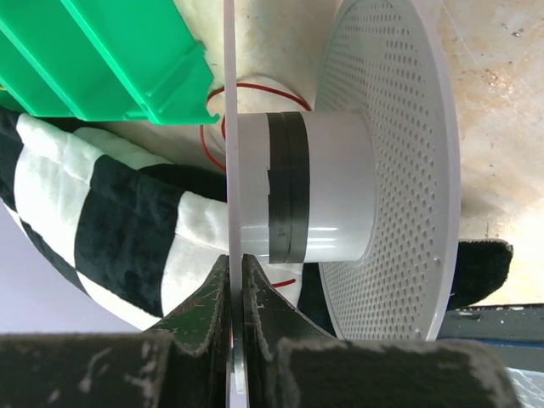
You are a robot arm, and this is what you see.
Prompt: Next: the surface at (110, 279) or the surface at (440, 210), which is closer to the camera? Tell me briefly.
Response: I'd say the surface at (440, 210).

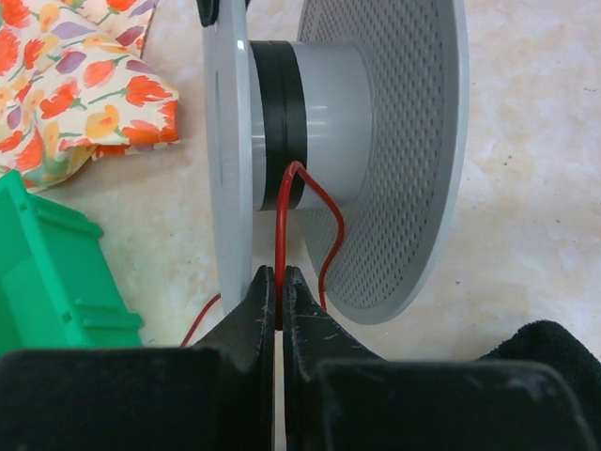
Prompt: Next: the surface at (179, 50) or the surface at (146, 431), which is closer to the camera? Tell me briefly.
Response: I'd say the surface at (146, 431).

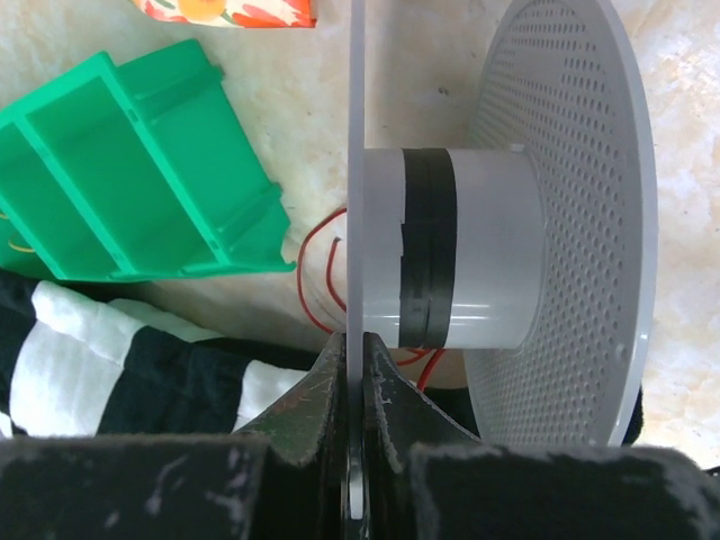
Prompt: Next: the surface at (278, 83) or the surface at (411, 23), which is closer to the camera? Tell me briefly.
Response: I'd say the surface at (411, 23).

